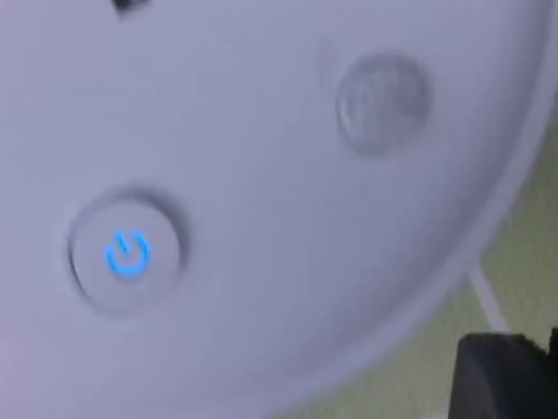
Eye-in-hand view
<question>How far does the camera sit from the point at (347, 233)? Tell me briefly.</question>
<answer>Roughly 0.145 metres.</answer>
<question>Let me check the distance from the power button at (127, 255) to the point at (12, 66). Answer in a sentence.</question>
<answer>My estimate is 0.030 metres.</answer>
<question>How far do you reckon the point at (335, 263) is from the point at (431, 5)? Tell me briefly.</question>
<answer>Roughly 0.040 metres in a straight line.</answer>
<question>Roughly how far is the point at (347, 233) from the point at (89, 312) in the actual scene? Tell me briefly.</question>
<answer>About 0.039 metres, straight-line.</answer>
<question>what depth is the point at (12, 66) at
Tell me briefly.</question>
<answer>0.128 metres.</answer>
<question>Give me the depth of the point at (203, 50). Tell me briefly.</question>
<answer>Roughly 0.135 metres from the viewpoint.</answer>
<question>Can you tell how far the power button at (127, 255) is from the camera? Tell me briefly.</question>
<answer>0.135 metres.</answer>
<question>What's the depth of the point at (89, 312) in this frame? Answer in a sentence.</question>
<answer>It's roughly 0.136 metres from the lens.</answer>
